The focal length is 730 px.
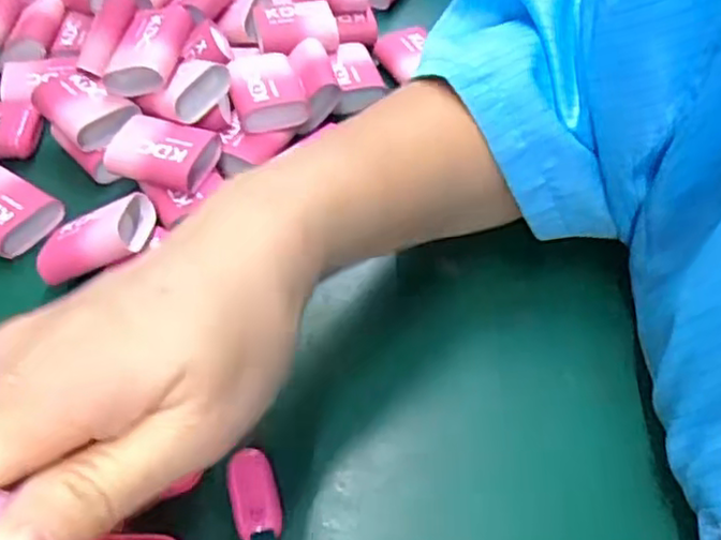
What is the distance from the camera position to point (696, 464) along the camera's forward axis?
232 millimetres

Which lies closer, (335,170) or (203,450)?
(203,450)

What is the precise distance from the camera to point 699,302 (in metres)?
0.227

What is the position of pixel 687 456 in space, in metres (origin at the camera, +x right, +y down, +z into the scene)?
(0.108, 0.062, 0.236)

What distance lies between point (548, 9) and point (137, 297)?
0.638ft

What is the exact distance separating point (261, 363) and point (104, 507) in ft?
0.160

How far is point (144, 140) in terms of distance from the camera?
1.079 feet

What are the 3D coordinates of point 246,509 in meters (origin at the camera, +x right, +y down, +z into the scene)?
(-0.038, 0.081, 0.247)

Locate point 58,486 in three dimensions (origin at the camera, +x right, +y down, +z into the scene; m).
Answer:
(-0.067, 0.048, 0.165)

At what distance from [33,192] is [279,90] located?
4.80 inches

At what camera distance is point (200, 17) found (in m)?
0.387

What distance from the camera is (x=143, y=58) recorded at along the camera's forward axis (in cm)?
33.6

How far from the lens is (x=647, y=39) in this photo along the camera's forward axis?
23.9 cm

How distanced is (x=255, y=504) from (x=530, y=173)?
156mm

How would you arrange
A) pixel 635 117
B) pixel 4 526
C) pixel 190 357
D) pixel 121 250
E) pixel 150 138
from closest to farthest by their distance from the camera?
pixel 4 526 → pixel 190 357 → pixel 635 117 → pixel 121 250 → pixel 150 138

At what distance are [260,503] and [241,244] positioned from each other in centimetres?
9.8

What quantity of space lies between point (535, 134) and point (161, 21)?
187 millimetres

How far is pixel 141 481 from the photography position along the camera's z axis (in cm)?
17.2

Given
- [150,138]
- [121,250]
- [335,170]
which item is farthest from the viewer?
[150,138]

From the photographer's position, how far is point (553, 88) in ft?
0.925

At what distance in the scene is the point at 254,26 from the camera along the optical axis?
39.6 cm

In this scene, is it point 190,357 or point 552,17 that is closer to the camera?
point 190,357

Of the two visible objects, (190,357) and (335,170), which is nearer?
(190,357)
